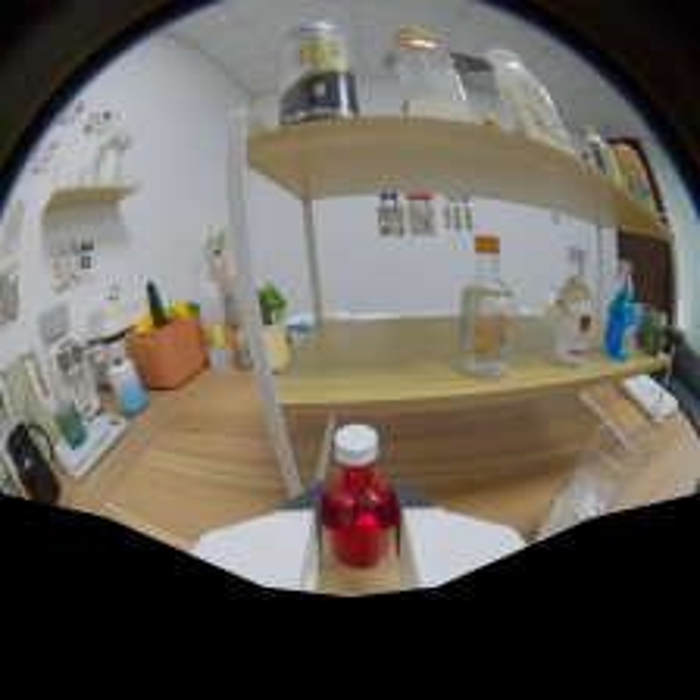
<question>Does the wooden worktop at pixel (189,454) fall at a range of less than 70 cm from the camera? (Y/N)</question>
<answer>Y</answer>
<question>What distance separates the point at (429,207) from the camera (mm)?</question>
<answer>1696 mm</answer>
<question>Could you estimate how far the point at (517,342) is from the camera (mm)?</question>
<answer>234 mm</answer>
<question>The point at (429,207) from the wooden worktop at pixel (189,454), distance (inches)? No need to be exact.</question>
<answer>78 in</answer>
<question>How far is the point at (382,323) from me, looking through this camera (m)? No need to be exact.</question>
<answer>0.32 m</answer>
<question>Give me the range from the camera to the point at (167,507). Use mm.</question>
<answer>236 mm</answer>
